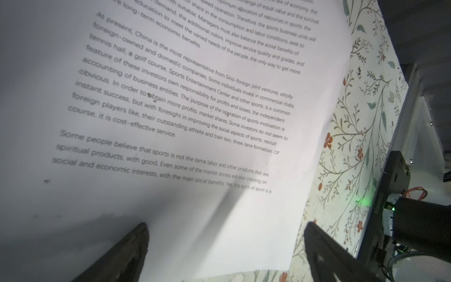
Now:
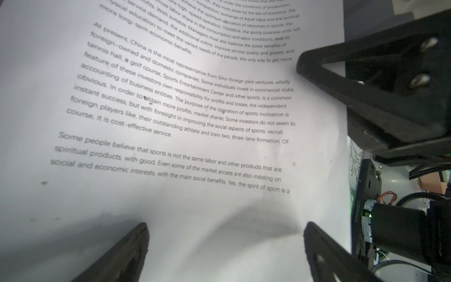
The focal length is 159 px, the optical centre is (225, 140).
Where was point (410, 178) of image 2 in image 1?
[444, 180]
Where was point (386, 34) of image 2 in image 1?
moved
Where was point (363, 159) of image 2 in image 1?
[391, 151]
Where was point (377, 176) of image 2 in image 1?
[406, 170]
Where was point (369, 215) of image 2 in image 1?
[392, 208]
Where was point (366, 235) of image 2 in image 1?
[387, 228]
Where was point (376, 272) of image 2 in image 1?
[393, 265]
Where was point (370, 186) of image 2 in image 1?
[396, 179]
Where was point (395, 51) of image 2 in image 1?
moved
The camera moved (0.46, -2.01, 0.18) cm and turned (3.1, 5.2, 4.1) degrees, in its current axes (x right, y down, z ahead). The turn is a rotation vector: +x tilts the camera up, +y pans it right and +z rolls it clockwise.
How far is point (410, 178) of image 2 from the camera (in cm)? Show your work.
Same point in image 1: (444, 180)
Lens distortion: small
Corrected for the turn = (444, 180) rotated by (-3.1, -5.2, -4.1) degrees = (411, 171)
Parallax in y = 171 − 178 = -7 px, too small to triangulate
Depth ≈ 44.2 cm
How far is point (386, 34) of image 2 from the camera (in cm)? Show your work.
Same point in image 1: it moved, so can't triangulate
Depth ≈ 9.4 cm
